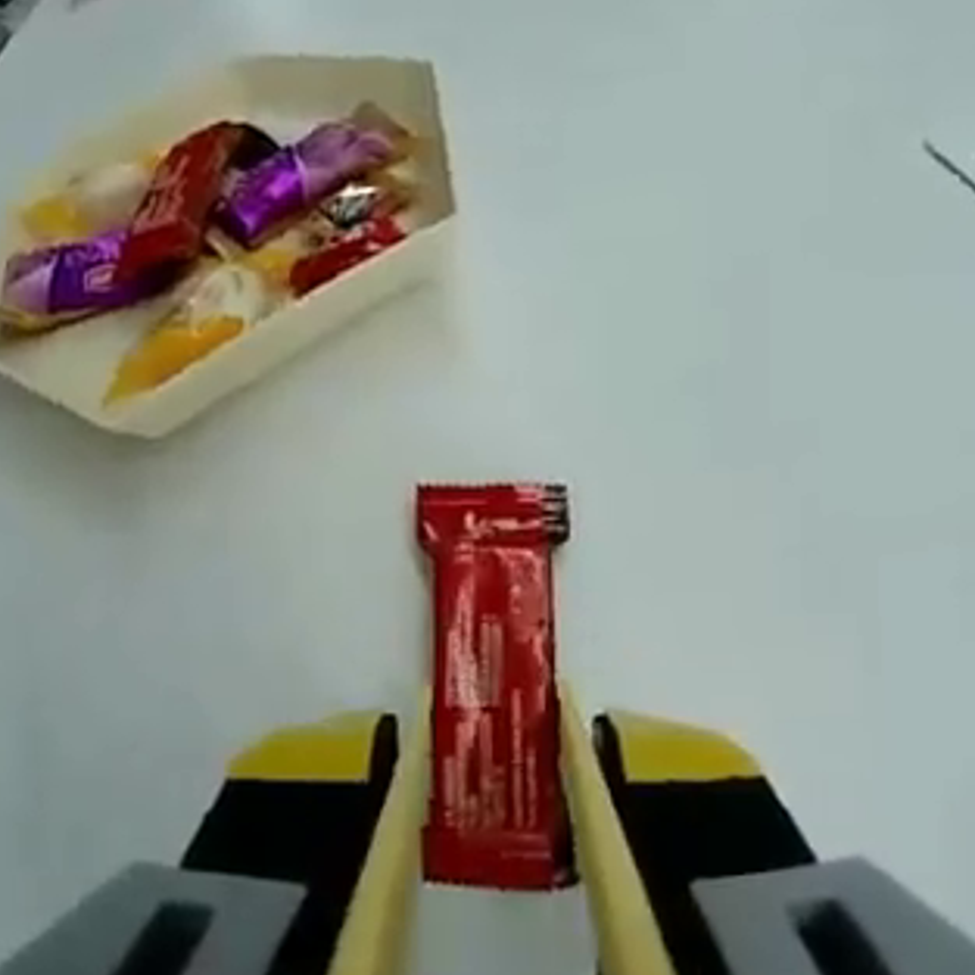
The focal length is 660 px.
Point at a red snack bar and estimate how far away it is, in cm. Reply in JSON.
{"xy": [493, 830], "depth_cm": 11.5}
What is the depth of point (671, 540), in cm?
16.3
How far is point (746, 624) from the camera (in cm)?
15.0
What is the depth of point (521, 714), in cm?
13.1
